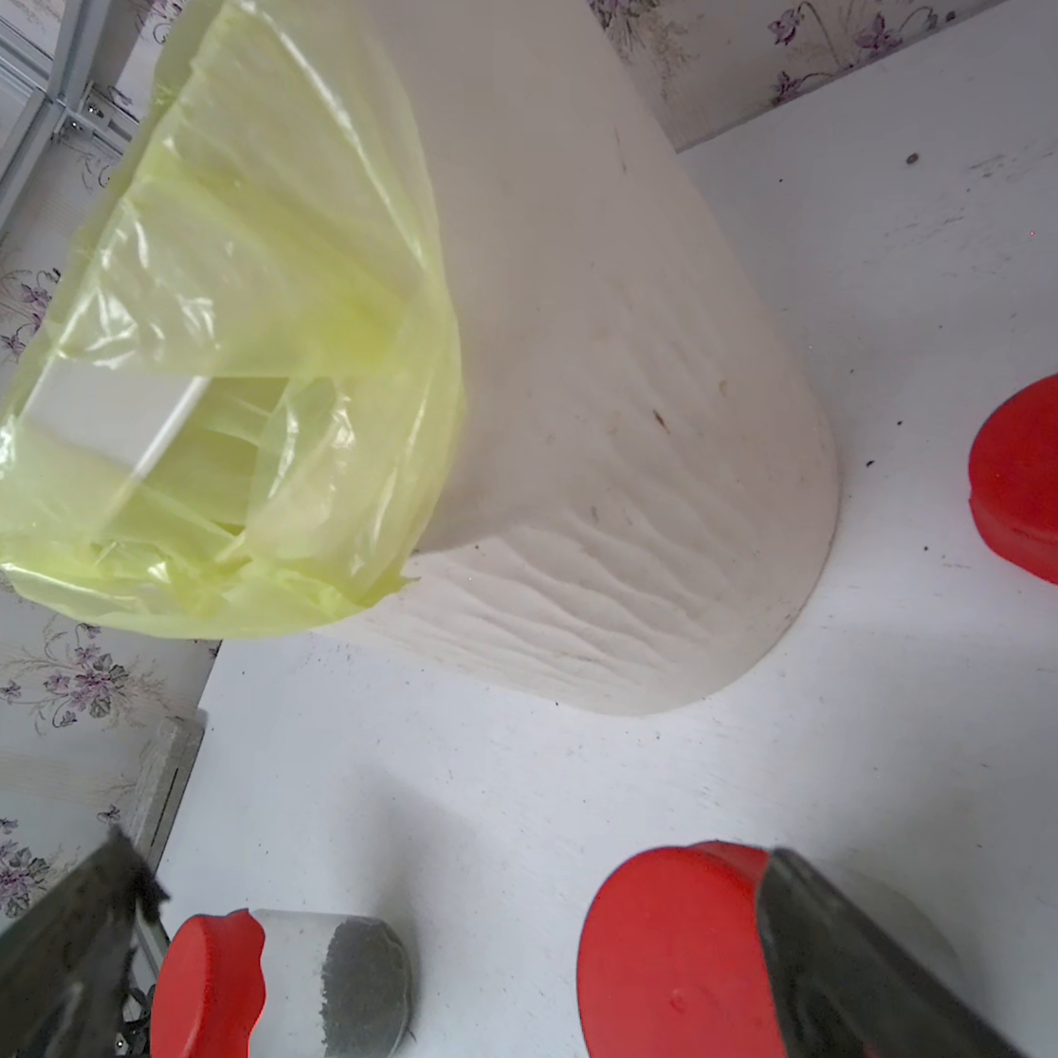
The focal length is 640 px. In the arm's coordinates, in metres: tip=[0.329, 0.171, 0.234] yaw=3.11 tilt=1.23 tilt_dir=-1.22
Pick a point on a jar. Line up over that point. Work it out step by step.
Jar: pixel (284, 992)
Where the gripper would land: (914, 954)
Offset right in the image ≈ -0.263 m
Offset up in the image ≈ -0.013 m
Image right, in the arm's axes = (cos(yaw), sin(yaw)) = (cos(3.11), sin(3.11)) = (-1.000, 0.032)
Image up, in the arm's axes = (-sin(yaw), cos(yaw)) = (-0.032, -1.000)
Move = offset right × image right + offset up × image up = -0.263 × (-1.000, 0.032) + (-0.013) × (-0.032, -1.000) = (0.263, 0.005) m
Goal = tip + move = (0.329, 0.171) + (0.263, 0.005) = (0.592, 0.176) m
Length of the move = √(0.263² + 0.005²) = 0.263 m
Lined up to begin with (within 0.02 m)? 0.263 ≥ 0.02, so no
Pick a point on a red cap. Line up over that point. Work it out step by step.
Red cap: pixel (676, 1004)
Where the gripper would land: (914, 954)
Offset right in the image ≈ -0.022 m
Offset up in the image ≈ -0.014 m
Image right, in the arm's axes = (cos(yaw), sin(yaw)) = (cos(3.11), sin(3.11)) = (-1.000, 0.032)
Image up, in the arm's axes = (-sin(yaw), cos(yaw)) = (-0.032, -1.000)
Move = offset right × image right + offset up × image up = -0.022 × (-1.000, 0.032) + (-0.014) × (-0.032, -1.000) = (0.022, 0.013) m
Goal = tip + move = (0.329, 0.171) + (0.022, 0.013) = (0.351, 0.184) m
Length of the move = √(0.022² + 0.013²) = 0.026 m
Lined up to begin with (within 0.02 m)? 0.026 ≥ 0.02, so no
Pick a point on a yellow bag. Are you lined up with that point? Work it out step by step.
Yellow bag: pixel (253, 265)
Where the gripper would land: (914, 954)
Offset right in the image ≈ 0.000 m
Offset up in the image ≈ 0.091 m
Image right, in the arm's axes = (cos(yaw), sin(yaw)) = (cos(3.11), sin(3.11)) = (-1.000, 0.032)
Image up, in the arm's axes = (-sin(yaw), cos(yaw)) = (-0.032, -1.000)
Move = offset right × image right + offset up × image up = 0.000 × (-1.000, 0.032) + 0.091 × (-0.032, -1.000) = (-0.003, -0.091) m
Goal = tip + move = (0.329, 0.171) + (-0.003, -0.091) = (0.326, 0.080) m
Length of the move = √((-0.003)² + (-0.091)²) = 0.091 m
Lined up (within 0.02 m)? 0.091 ≥ 0.02, so no
